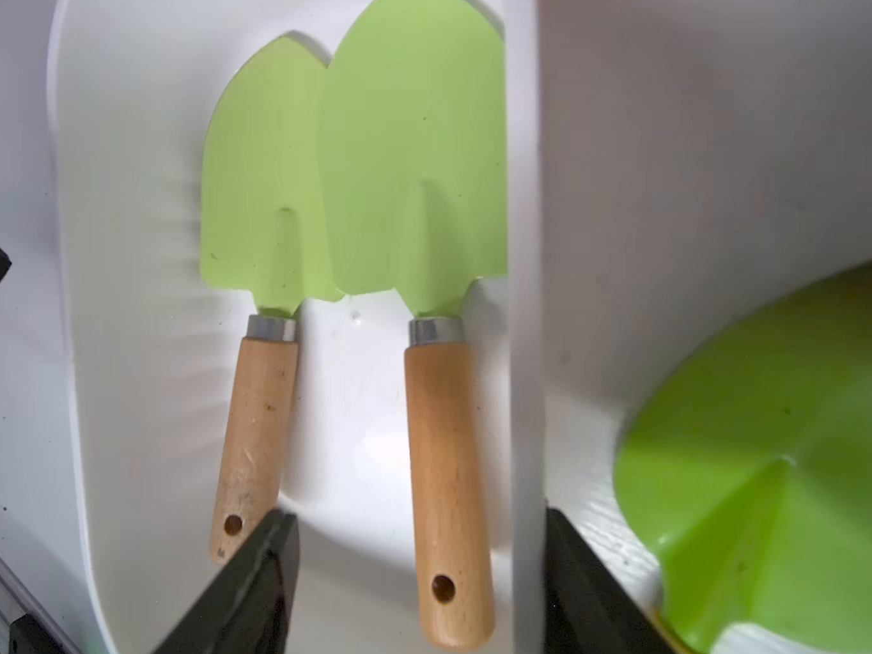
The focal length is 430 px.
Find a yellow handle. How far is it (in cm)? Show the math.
Location: (447, 482)
Edge pixels: (413, 499), (482, 494)
Span in pixels = √((482 - 413)² + (499 - 494)²) = 69 px
True span ≈ 2.0 cm
Depth = focal length × true span / span in pixels = 430 × 2.0 / 69 = 12.5 cm
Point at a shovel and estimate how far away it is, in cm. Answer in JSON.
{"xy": [263, 226], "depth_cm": 16.5}
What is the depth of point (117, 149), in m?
0.150
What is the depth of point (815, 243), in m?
0.108
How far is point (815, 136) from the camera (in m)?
0.107
